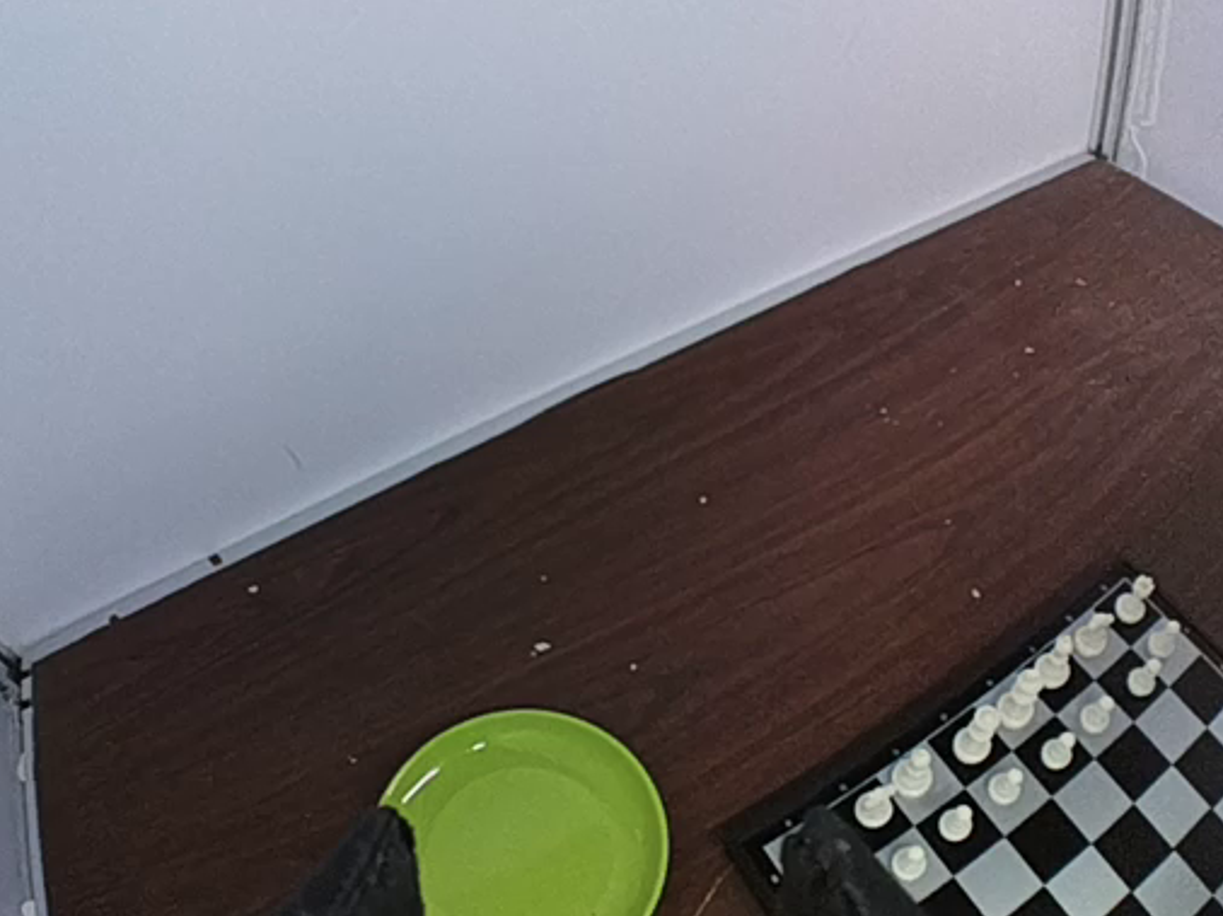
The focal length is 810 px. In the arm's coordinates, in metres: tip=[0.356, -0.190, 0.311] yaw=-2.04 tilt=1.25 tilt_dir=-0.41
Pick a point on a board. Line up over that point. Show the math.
Board: at (1158, 861)
Where the gripper would land: below the image
Error right in the image ≈ 0.215 m
Error up in the image ≈ 0.037 m
Image right, in the arm's axes = (cos(yaw), sin(yaw)) = (cos(-2.04), sin(-2.04)) = (-0.452, -0.892)
Image up, in the arm's axes = (-sin(yaw), cos(yaw)) = (0.892, -0.452)
Move = error right × image right + error up × image up = 0.215 × (-0.452, -0.892) + 0.037 × (0.892, -0.452) = (-0.064, -0.209) m
Goal = tip + move = (0.356, -0.190) + (-0.064, -0.209) = (0.292, -0.399) m
Length of the move = √((-0.064)² + (-0.209)²) = 0.219 m
Already lined up (within 0.02 m)? 0.219 ≥ 0.02, so no
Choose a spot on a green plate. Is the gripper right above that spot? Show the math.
Green plate: at (535, 815)
Where the gripper would land: below the image
Error right in the image ≈ -0.085 m
Error up in the image ≈ 0.110 m
Image right, in the arm's axes = (cos(yaw), sin(yaw)) = (cos(-2.04), sin(-2.04)) = (-0.452, -0.892)
Image up, in the arm's axes = (-sin(yaw), cos(yaw)) = (0.892, -0.452)
Move = error right × image right + error up × image up = -0.085 × (-0.452, -0.892) + 0.110 × (0.892, -0.452) = (0.137, 0.026) m
Goal = tip + move = (0.356, -0.190) + (0.137, 0.026) = (0.493, -0.164) m
Length of the move = √(0.137² + 0.026²) = 0.139 m
Lined up (within 0.02 m)? 0.139 ≥ 0.02, so no
